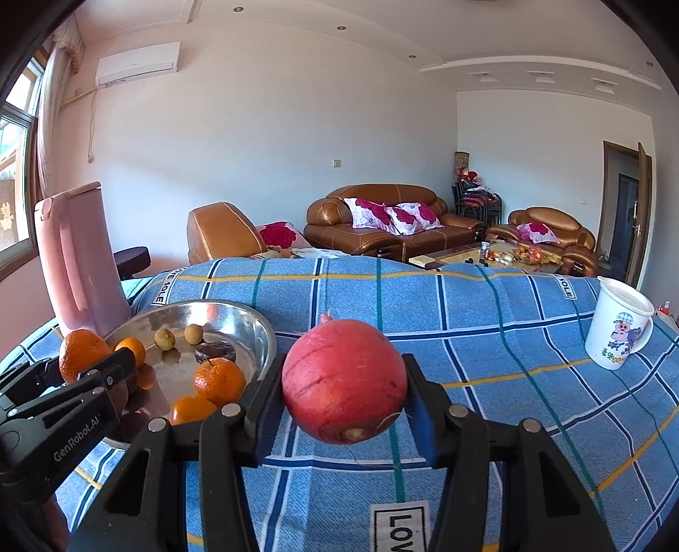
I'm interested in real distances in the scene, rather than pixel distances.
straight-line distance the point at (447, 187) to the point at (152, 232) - 162.1 inches
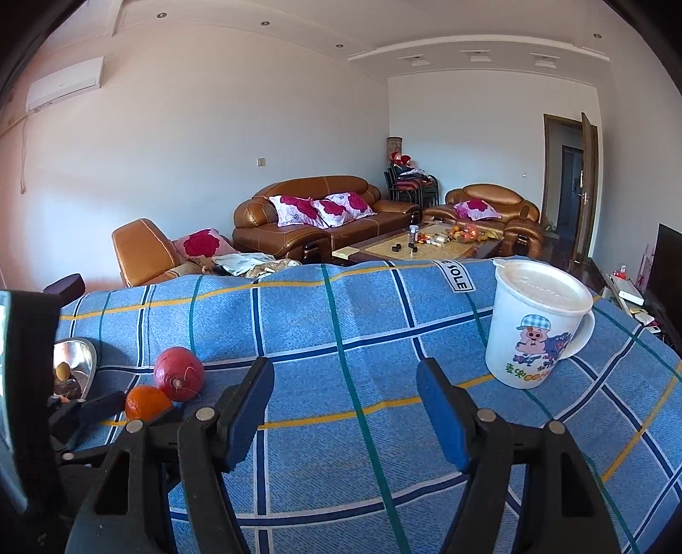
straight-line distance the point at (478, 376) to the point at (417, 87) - 184.3 inches
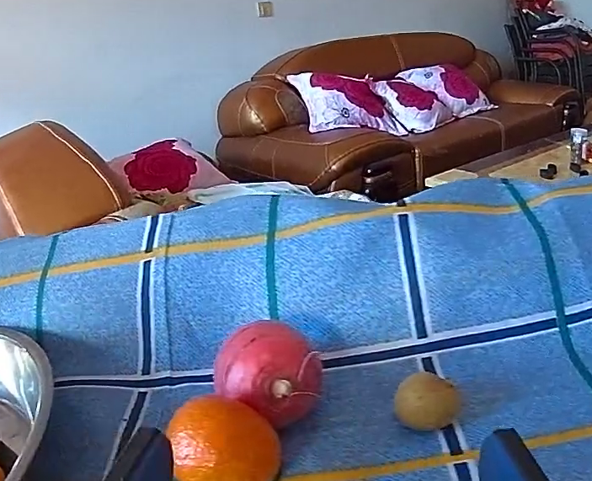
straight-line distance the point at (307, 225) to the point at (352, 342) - 2.9 inches
